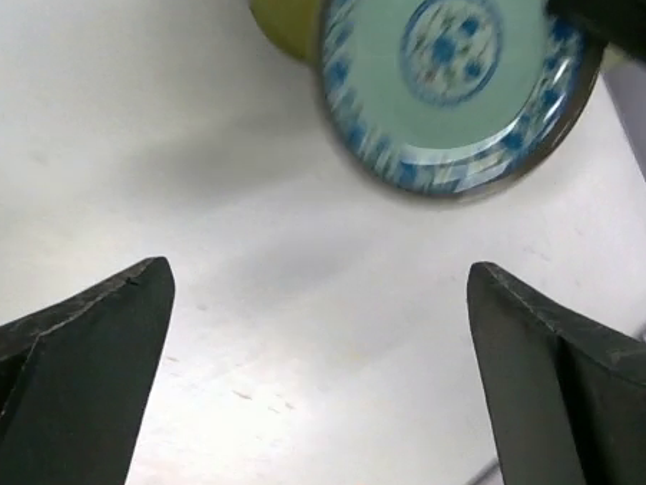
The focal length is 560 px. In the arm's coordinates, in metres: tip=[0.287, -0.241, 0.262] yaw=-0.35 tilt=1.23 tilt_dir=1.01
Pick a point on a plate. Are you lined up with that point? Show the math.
Plate: pixel (454, 83)
Spot straight below the gripper: (127, 332)
Offset right in the picture ≈ 0.105 m
Offset up in the picture ≈ 0.113 m
Picture right, in the arm's axes = (cos(yaw), sin(yaw)) = (cos(-0.35), sin(-0.35)) = (0.939, -0.343)
Picture up, in the arm's axes = (-sin(yaw), cos(yaw)) = (0.343, 0.939)
Move = offset right × picture right + offset up × picture up = 0.105 × (0.939, -0.343) + 0.113 × (0.343, 0.939) = (0.137, 0.070) m
New position = tip + move = (0.287, -0.241) + (0.137, 0.070) = (0.424, -0.171) m
Length of the move = √(0.137² + 0.070²) = 0.154 m
Lined up (within 0.02 m)? 0.154 ≥ 0.02, so no
